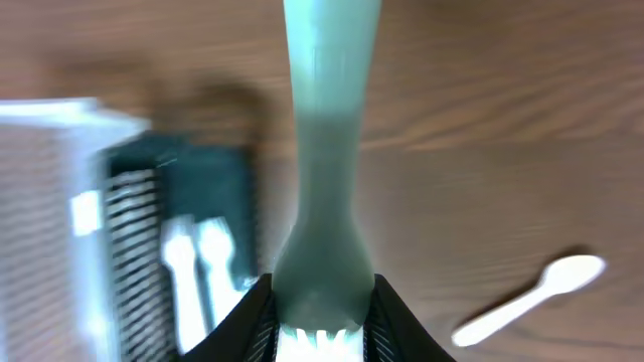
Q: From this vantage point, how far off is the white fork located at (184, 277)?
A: 0.368 meters
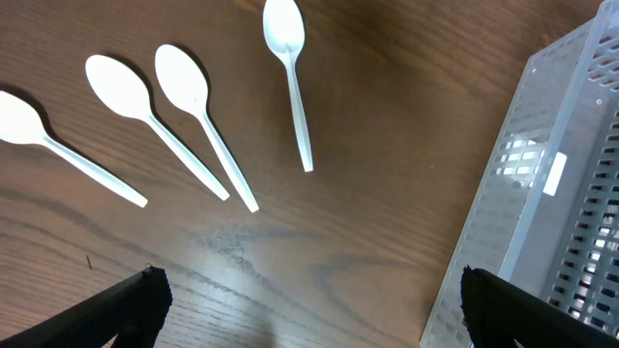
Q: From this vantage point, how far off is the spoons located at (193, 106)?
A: 0.287 meters
